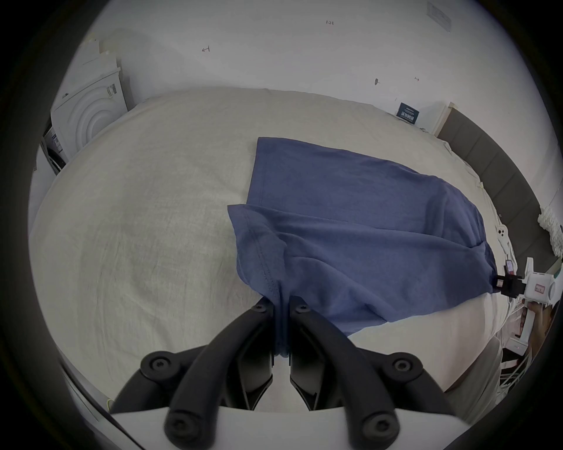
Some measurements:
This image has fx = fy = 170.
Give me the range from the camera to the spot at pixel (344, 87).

Roughly 69.4 centimeters from the viewpoint.

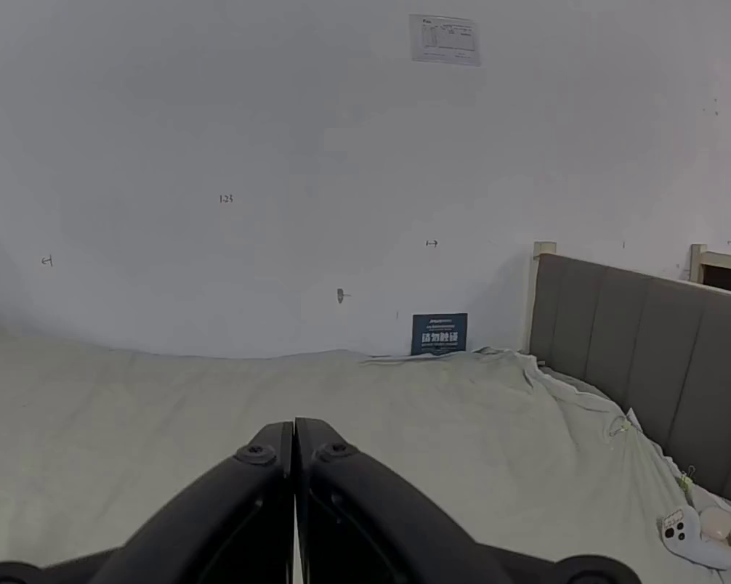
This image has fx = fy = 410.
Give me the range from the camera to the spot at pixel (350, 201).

Roughly 117.5 centimeters from the viewpoint.

